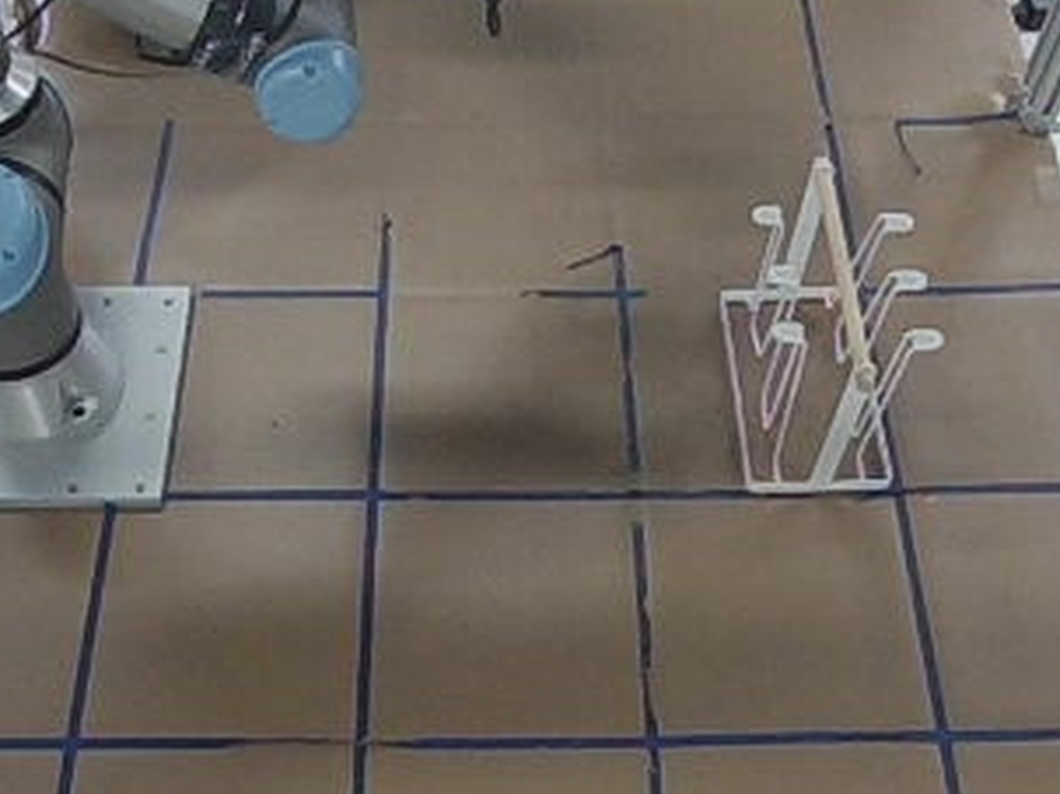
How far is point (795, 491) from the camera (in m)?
1.180
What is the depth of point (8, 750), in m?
1.060
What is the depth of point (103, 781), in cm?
104.9
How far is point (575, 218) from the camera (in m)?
1.348
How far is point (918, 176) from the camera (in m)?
1.372
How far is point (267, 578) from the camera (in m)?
1.141
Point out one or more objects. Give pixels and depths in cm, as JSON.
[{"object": "white wire cup rack", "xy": [813, 376], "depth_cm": 122.7}]
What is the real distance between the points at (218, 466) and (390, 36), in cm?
60.8
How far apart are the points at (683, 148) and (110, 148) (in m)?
0.621
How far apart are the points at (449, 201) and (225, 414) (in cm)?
34.4
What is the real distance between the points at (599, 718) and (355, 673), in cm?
20.9
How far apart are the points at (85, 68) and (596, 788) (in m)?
1.000
